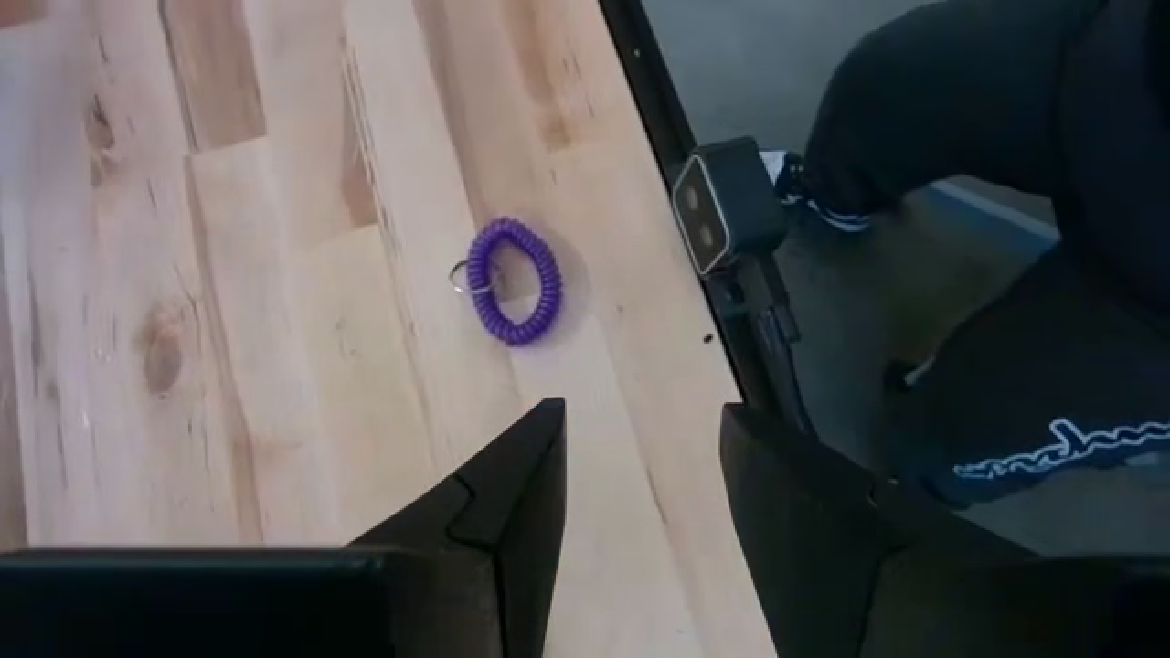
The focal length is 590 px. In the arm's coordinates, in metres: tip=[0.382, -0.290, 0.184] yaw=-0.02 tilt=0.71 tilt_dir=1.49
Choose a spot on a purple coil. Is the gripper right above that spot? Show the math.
Purple coil: pixel (509, 282)
Going straight down, the gripper lands at: (593, 506)
Gap right in the image ≈ -0.041 m
Gap up in the image ≈ 0.100 m
Image right, in the arm's axes = (cos(yaw), sin(yaw)) = (cos(-0.02), sin(-0.02)) = (1.000, -0.020)
Image up, in the arm's axes = (-sin(yaw), cos(yaw)) = (0.020, 1.000)
Move = gap right × image right + gap up × image up = -0.041 × (1.000, -0.020) + 0.100 × (0.020, 1.000) = (-0.039, 0.101) m
Goal = tip + move = (0.382, -0.290) + (-0.039, 0.101) = (0.343, -0.189) m
Distance to move = √((-0.039)² + 0.101²) = 0.108 m
Lined up (within 0.02 m)? 0.108 ≥ 0.02, so no
